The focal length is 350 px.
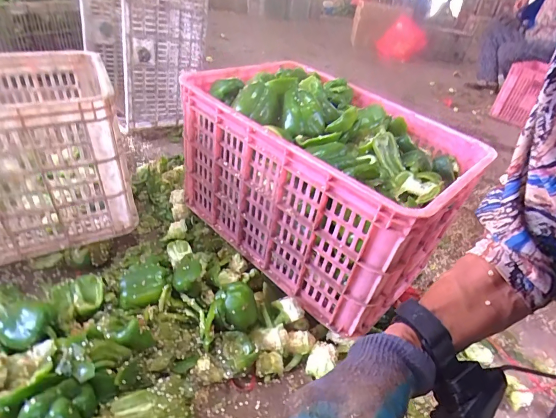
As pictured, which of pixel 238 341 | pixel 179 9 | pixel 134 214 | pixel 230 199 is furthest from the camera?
pixel 179 9

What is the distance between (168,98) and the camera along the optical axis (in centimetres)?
114.4

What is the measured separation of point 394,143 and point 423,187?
0.089m

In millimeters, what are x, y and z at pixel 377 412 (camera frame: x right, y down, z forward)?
(61, 125, 214)

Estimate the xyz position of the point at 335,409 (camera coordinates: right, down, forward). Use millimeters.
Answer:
(38, 133, 230)

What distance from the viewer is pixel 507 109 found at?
1.892 metres

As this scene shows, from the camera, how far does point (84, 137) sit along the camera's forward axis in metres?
0.582

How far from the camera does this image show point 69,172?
603mm

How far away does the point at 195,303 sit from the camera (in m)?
0.575

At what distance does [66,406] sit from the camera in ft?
1.288

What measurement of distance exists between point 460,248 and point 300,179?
0.625m

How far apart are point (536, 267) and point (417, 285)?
488mm

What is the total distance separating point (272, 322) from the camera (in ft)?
1.947

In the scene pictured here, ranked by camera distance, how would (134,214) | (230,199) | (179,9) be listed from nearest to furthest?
(230,199) → (134,214) → (179,9)

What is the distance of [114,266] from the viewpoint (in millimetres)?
685

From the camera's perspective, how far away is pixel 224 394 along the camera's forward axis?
0.529m

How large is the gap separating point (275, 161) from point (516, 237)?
1.120 feet

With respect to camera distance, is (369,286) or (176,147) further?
(176,147)

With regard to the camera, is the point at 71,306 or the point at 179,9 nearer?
the point at 71,306

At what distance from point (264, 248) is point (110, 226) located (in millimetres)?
319

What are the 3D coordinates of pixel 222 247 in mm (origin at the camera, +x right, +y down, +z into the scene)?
(-119, 82, 746)

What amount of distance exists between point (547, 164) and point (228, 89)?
0.522m

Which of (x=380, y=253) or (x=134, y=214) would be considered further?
(x=134, y=214)
